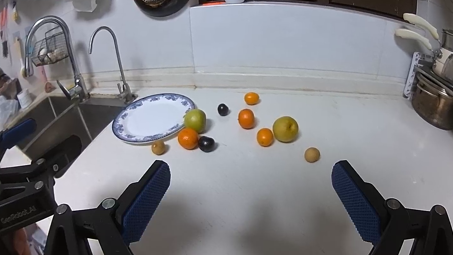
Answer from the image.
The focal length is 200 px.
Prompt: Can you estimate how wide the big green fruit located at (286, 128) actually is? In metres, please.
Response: 0.047 m

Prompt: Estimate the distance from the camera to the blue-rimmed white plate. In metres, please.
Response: 0.439 m

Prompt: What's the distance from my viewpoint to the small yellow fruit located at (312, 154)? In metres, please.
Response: 0.314 m

